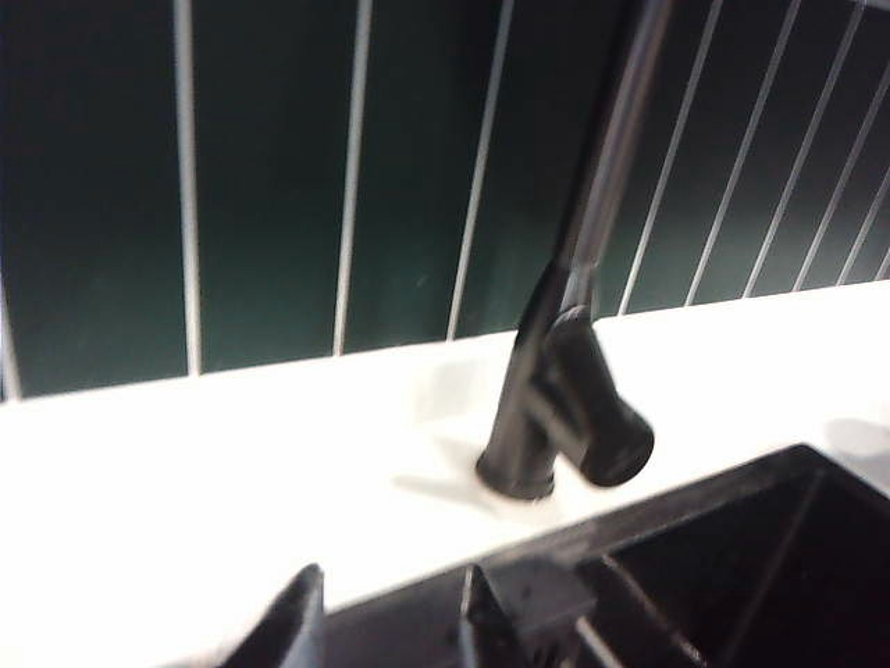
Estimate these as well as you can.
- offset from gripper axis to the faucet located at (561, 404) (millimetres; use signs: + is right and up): (+60, -104)
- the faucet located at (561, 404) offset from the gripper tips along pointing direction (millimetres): 195
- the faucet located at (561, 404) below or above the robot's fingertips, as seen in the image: above
